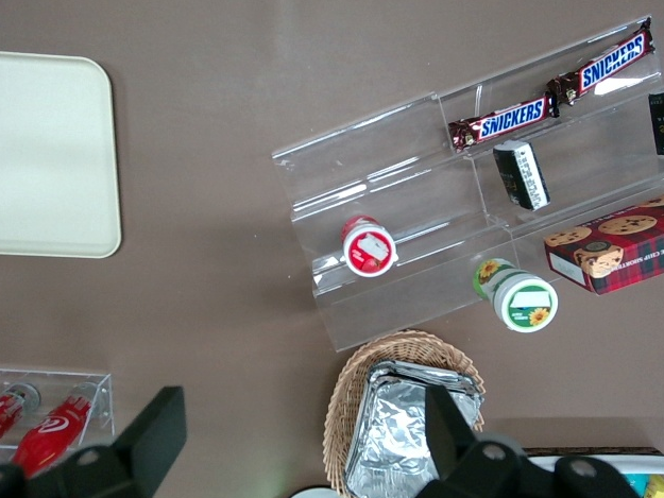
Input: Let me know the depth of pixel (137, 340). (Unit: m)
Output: About 0.630 m
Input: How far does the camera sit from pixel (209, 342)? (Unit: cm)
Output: About 63.1 cm
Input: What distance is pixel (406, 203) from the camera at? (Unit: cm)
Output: About 58.0 cm
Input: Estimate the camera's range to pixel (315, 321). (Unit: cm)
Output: About 62.7 cm
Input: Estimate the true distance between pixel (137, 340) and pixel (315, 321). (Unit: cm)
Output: About 26.4 cm
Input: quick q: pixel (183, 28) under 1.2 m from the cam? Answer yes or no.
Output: Yes
